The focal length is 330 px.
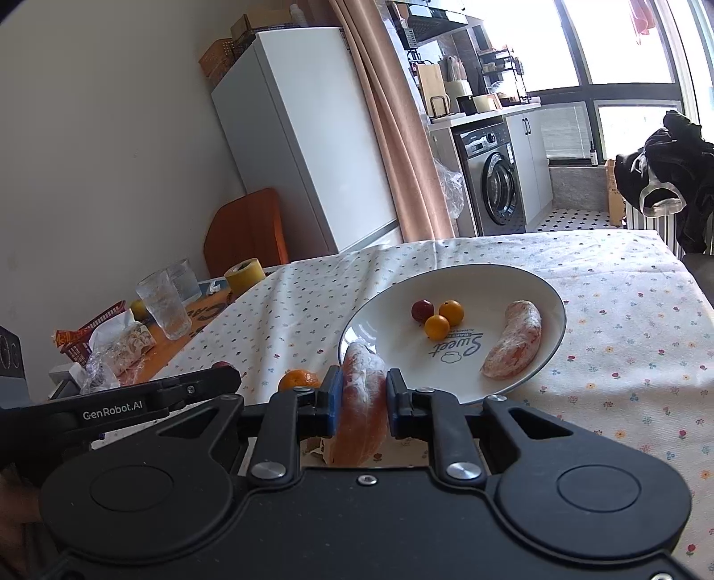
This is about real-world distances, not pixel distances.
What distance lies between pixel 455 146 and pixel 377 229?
69.5 centimetres

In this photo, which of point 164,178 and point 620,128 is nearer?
point 164,178

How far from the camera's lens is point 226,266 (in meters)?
1.341

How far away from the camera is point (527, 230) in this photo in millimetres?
2098

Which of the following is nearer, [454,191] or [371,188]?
[371,188]

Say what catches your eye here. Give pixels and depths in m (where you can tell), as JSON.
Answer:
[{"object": "small dark red fruit", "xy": [422, 309], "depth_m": 0.349}, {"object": "white oval plate", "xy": [543, 356]}]

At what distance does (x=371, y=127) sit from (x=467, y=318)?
3.613ft

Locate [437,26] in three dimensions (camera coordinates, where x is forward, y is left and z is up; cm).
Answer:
(161.2, -46.4, 174.5)

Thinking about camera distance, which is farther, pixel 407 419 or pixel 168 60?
pixel 168 60

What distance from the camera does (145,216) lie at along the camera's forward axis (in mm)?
1162

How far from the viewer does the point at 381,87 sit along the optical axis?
1134mm

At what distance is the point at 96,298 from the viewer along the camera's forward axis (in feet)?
3.426

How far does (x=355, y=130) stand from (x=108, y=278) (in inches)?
46.06

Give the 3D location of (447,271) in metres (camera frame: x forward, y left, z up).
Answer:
(0.375, -0.093, 0.025)

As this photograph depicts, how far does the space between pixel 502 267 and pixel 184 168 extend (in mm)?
1415

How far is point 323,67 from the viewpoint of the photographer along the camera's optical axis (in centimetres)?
100.9

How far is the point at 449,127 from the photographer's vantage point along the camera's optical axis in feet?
4.798

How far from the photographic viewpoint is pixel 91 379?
0.416 meters
